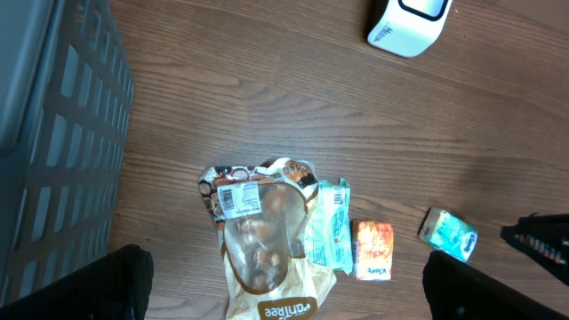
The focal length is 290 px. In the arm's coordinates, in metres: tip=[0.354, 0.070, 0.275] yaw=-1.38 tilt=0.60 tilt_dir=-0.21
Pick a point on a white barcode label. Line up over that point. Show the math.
White barcode label: pixel (237, 196)
Spot straight below the gripper: (228, 208)
Gap right in the picture: about 0.010 m
Gap up in the picture: about 0.014 m
Picture right, in the arm's axes = (cos(yaw), sin(yaw)) = (cos(-1.38), sin(-1.38)) = (0.190, -0.982)
Picture up, in the arm's axes = (-sin(yaw), cos(yaw)) = (0.982, 0.190)
Move = gap right * picture right + gap up * picture up = 0.010 * (0.190, -0.982) + 0.014 * (0.982, 0.190) = (0.016, -0.007) m
New position = tip + move = (0.354, 0.070) + (0.016, -0.007) = (0.370, 0.063) m
Distance to move = sqrt(0.016^2 + (-0.007)^2) = 0.017 m
Lined up already (within 0.02 m)? 0.017 < 0.02, so yes
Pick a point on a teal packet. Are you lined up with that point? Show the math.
Teal packet: pixel (451, 236)
Spot straight below the gripper: (228, 208)
Gap right in the picture: about 0.310 m
Gap up in the picture: about -0.041 m
Picture right, in the arm's axes = (cos(yaw), sin(yaw)) = (cos(-1.38), sin(-1.38)) = (0.190, -0.982)
Picture up, in the arm's axes = (-sin(yaw), cos(yaw)) = (0.982, 0.190)
Move = gap right * picture right + gap up * picture up = 0.310 * (0.190, -0.982) + (-0.041) * (0.982, 0.190) = (0.019, -0.312) m
New position = tip + move = (0.354, 0.070) + (0.019, -0.312) = (0.373, -0.242) m
Distance to move = sqrt(0.019^2 + (-0.312)^2) = 0.313 m
Lined up (within 0.02 m)? 0.313 >= 0.02, so no
